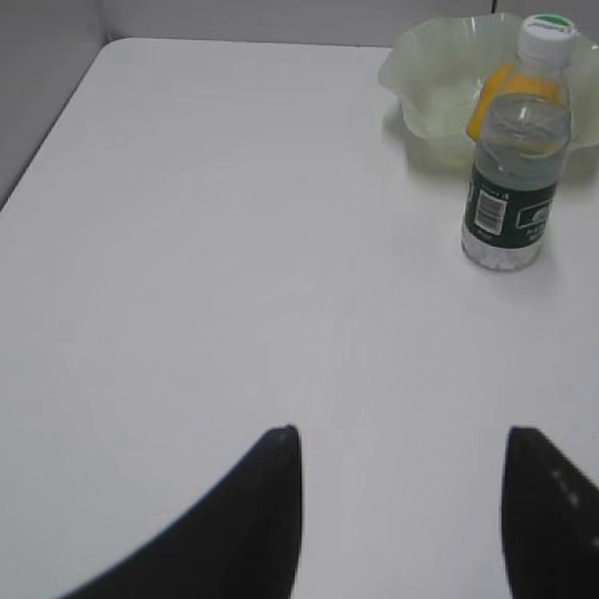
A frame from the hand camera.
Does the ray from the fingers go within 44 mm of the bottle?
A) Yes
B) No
B
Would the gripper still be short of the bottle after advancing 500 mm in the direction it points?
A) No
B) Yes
A
